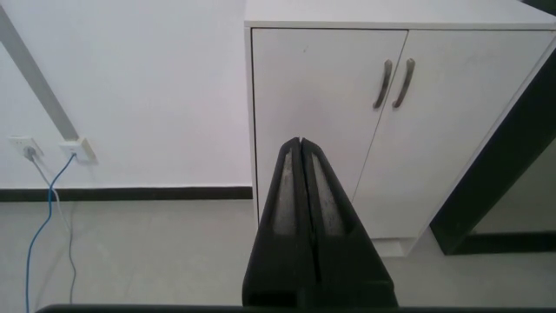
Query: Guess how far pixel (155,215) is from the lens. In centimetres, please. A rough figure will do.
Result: 119
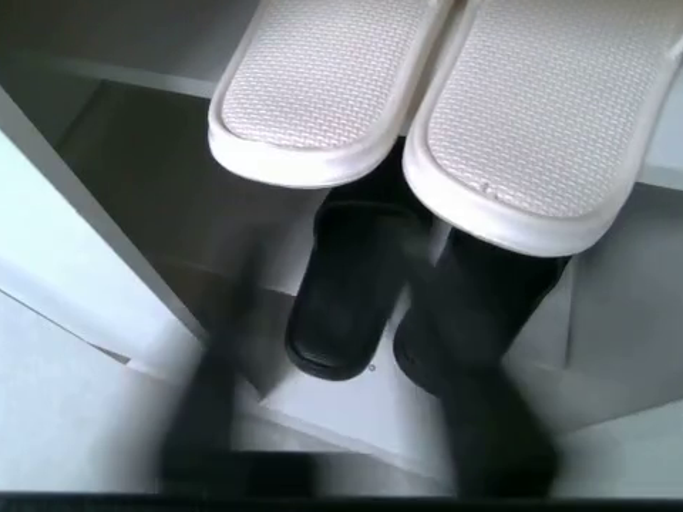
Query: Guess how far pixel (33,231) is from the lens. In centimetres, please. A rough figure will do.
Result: 29
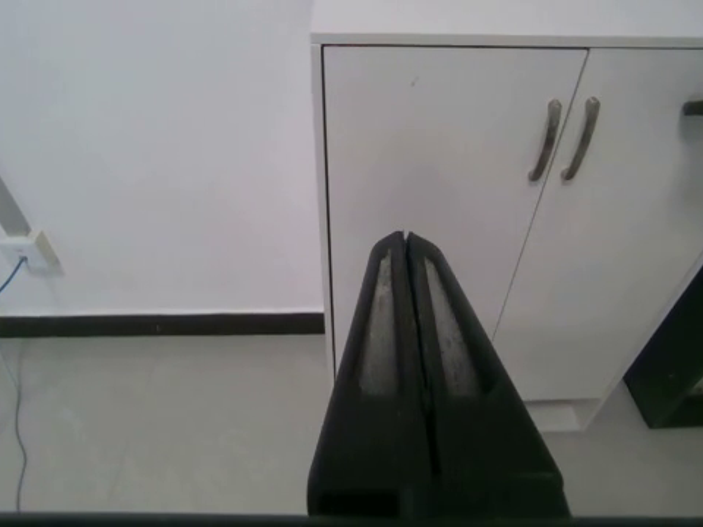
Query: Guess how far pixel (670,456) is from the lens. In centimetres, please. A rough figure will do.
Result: 106
